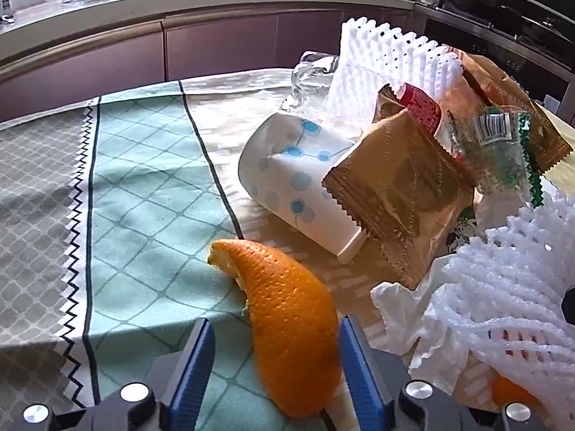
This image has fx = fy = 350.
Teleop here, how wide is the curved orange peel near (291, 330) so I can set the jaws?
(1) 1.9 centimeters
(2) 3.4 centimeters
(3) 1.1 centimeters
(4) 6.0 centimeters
2
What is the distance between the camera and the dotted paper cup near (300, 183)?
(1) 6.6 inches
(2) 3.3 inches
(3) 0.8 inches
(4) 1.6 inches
1
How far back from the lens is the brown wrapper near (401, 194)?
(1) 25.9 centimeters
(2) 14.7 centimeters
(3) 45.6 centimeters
2
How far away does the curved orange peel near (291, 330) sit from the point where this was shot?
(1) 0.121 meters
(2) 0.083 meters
1
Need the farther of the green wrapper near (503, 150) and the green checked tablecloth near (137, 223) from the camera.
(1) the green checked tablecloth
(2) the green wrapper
1
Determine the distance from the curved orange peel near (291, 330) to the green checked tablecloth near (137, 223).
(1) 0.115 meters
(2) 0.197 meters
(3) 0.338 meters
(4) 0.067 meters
1
